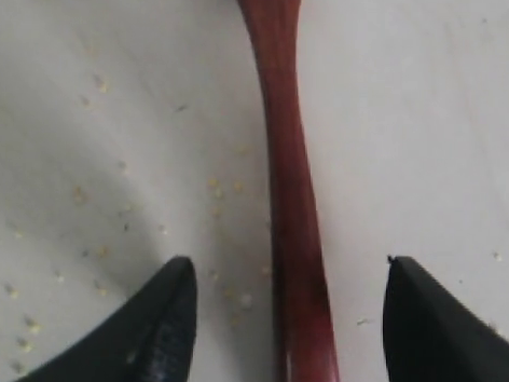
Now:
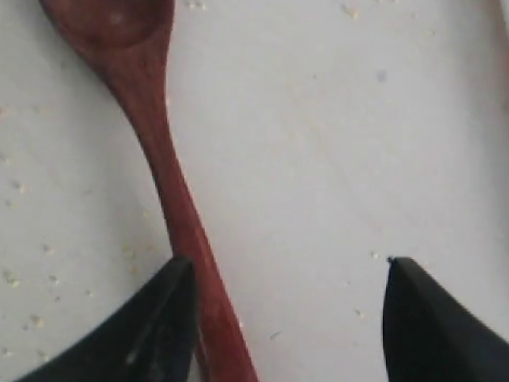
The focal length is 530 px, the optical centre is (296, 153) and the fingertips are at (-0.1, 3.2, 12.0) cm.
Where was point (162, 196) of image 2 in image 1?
[270, 138]
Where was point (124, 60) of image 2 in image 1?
out of view
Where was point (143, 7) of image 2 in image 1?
out of view
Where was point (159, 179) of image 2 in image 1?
[272, 116]
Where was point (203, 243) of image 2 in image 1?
[309, 204]
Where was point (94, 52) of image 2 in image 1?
out of view
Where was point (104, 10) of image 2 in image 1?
out of view
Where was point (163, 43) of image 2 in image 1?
out of view
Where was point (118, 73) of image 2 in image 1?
out of view
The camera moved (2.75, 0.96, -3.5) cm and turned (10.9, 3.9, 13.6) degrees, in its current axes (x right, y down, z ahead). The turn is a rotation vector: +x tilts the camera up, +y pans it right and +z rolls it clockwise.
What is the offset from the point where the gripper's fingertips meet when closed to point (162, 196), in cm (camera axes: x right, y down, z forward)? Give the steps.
Match in image 1: (270, 138)
Lens distortion: small
Without the rotation = (270, 138) rotated by (-10.9, -3.9, -13.6) degrees = (243, 250)
Shift in x = 243 - 162 = 81 px
Pixels from centre = 243 - 296 = -53 px
Depth = (focal length · move right - pixels from centre · move ahead) / shift = (530 · 2.75 - (-53) · (-3.5)) / 81 = (1457.5 - 185.5) / 81 = 1272 / 81 = 15.7 cm
Right of the camera = (x - centre x) · depth / focal length = (162 - 296) · 15.7 / 530 = -4.0 cm
Down from the camera = (y - centre y) · depth / focal length = (196 - 153) · 15.7 / 530 = 1.3 cm
Offset = (right, down, depth) - fingertips = (-4.0, 1.3, 15.7) - (-0.1, 3.2, 12.0) = (-3.9, -1.9, 3.7) cm
Would the fingertips close on that exact spot? no
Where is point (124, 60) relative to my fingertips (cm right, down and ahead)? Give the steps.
Match in image 1: out of view, so can't triangulate
Depth ≈ 16.0 cm
Right of the camera = (x - centre x) · depth / focal length = (124 - 296) · 16.0 / 530 = -5.2 cm
Down from the camera = (y - centre y) · depth / focal length = (60 - 153) · 16.0 / 530 = -2.8 cm
Offset = (right, down, depth) - fingertips = (-5.2, -2.8, 16.0) - (-0.1, 3.2, 12.0) = (-5.1, -6.0, 4.0) cm
Would the fingertips close on that exact spot? no
